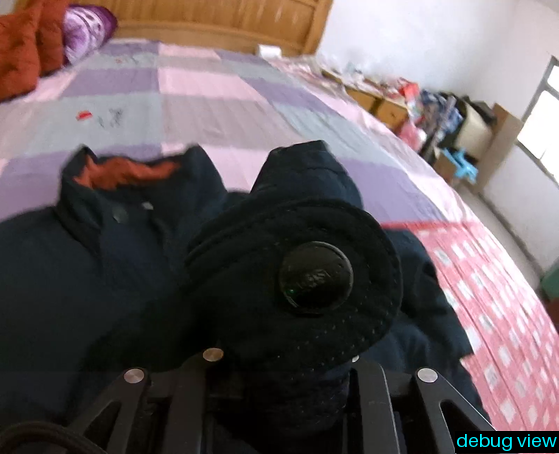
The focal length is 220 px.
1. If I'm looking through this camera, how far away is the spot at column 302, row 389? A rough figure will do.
Somewhere near 63 mm.
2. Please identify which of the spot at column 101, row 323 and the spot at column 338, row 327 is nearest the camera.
the spot at column 338, row 327
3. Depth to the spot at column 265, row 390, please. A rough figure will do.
The camera is 64 mm from the spot at column 265, row 390.
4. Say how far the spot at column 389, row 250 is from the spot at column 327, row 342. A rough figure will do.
~39 mm
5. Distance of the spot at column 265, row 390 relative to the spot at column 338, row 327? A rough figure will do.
About 35 mm.
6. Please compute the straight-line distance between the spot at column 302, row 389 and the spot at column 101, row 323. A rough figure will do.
I'd say 124 mm.
